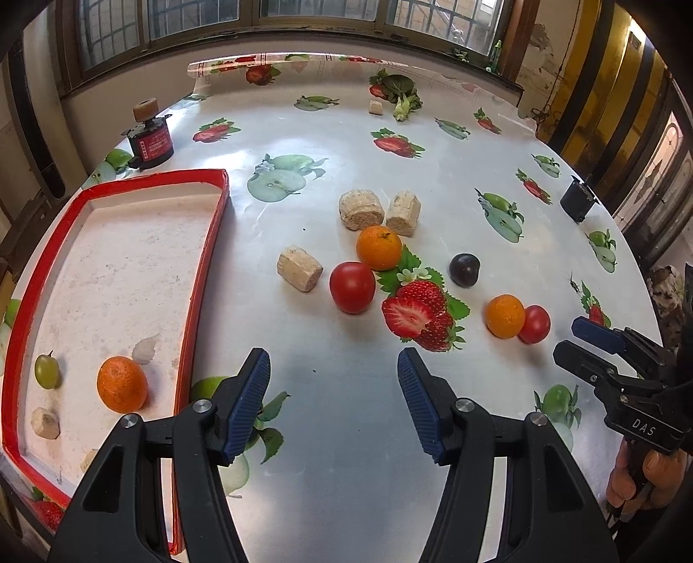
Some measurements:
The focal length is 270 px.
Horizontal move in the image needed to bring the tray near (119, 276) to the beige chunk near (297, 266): right.
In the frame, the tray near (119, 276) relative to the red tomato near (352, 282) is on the left.
